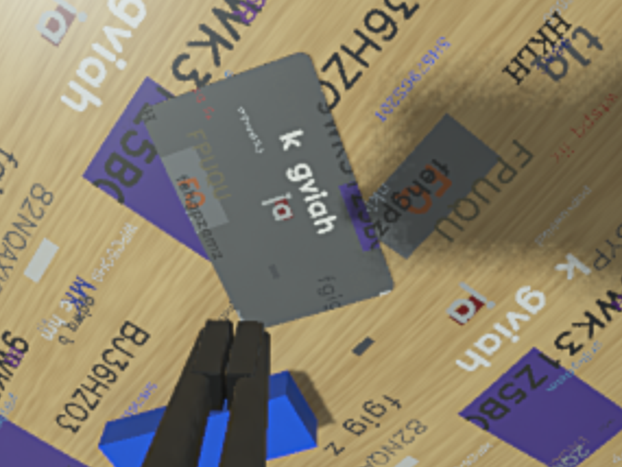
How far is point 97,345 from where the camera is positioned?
0.826ft

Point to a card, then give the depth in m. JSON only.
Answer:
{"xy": [271, 193], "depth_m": 0.219}

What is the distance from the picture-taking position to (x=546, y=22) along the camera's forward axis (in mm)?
191

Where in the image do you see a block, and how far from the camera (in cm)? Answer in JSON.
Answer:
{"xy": [284, 430], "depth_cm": 25.0}

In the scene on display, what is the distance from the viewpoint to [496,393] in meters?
0.26

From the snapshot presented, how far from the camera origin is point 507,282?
0.765 feet

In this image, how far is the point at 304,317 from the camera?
24.1 cm

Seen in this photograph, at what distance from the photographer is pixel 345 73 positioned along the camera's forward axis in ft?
0.66
